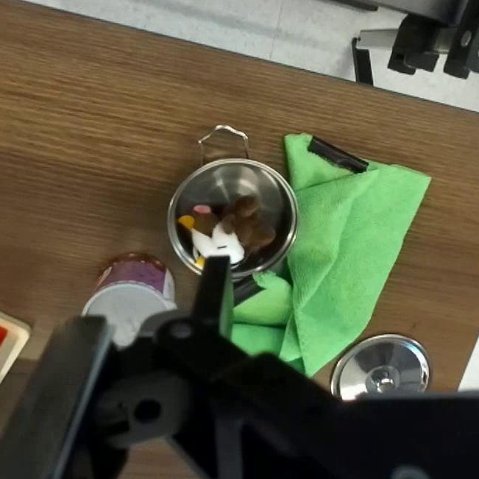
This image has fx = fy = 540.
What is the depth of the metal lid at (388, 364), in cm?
50.6
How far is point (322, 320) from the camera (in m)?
0.468
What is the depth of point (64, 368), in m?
0.098
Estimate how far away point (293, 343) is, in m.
0.475
